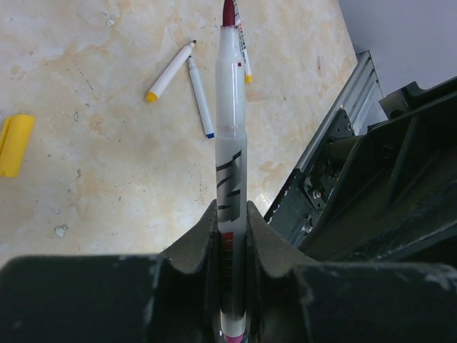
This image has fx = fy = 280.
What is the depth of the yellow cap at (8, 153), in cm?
17.5
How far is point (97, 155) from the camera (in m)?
0.220
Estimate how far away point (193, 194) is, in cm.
28.4
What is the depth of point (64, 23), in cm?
20.6
